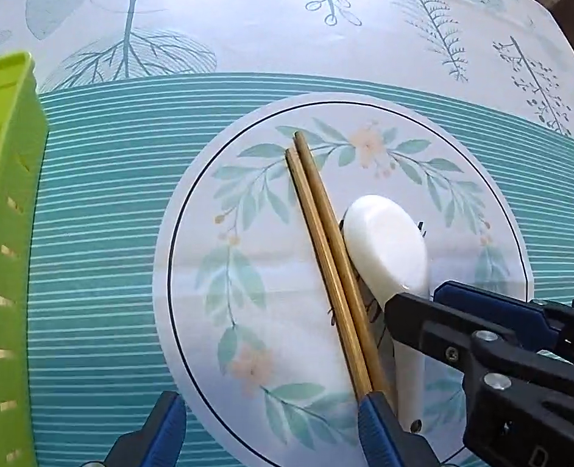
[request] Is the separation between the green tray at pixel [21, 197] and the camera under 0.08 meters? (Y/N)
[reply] N
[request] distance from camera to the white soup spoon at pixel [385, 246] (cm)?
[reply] 16.1 centimeters
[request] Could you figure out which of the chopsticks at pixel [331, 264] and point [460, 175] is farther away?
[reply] Point [460, 175]
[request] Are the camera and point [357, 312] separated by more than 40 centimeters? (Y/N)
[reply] N
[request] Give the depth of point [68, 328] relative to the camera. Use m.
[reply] 0.139 meters
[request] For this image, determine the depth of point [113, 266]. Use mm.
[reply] 151 millimeters
